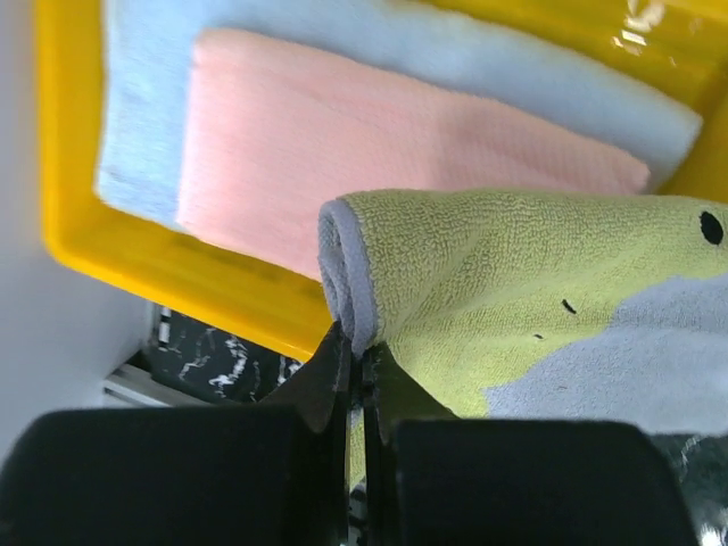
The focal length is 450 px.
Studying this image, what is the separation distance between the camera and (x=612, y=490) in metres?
0.030

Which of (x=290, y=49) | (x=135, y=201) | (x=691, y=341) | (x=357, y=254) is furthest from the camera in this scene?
(x=135, y=201)

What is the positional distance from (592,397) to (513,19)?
0.197 m

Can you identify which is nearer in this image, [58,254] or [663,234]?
[663,234]

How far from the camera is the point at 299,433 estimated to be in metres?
0.040

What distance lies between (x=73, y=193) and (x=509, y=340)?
0.287m

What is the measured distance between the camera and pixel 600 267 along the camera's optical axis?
6.55 inches

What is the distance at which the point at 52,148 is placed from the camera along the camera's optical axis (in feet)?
0.870

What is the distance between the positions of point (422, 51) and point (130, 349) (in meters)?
0.385

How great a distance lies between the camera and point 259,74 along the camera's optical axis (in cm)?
24.5

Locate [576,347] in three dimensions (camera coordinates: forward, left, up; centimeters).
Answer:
(19.7, -9.4, -3.1)

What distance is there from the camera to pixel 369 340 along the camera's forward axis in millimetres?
116

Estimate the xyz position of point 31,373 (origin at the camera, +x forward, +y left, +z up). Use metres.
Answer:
(0.337, 0.257, -0.074)

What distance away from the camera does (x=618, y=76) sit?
22.3 cm

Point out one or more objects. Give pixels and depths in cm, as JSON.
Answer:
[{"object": "light blue towel", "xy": [142, 126], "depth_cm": 28.4}, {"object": "folded pink towel", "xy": [342, 137], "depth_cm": 25.0}]

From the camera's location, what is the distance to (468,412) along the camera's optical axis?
19.4cm

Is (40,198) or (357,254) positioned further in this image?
(40,198)

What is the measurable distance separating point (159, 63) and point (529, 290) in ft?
0.817
